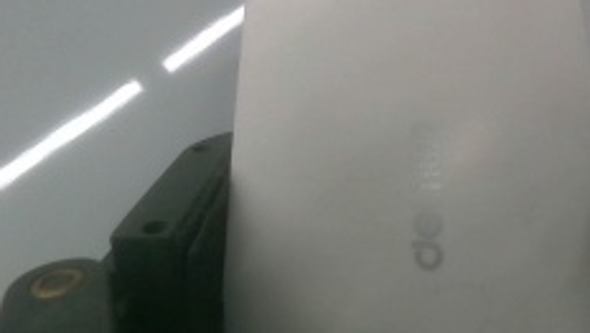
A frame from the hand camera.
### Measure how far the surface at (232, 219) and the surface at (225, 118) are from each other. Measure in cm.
My estimate is 7.3 cm.

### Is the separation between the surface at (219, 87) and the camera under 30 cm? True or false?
true

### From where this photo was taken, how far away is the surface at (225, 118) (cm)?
Around 15.2 cm.

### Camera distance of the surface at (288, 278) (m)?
About 0.078 m.

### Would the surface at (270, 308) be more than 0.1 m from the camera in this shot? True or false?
false

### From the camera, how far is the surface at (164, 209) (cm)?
Somewhere near 7.5 cm.

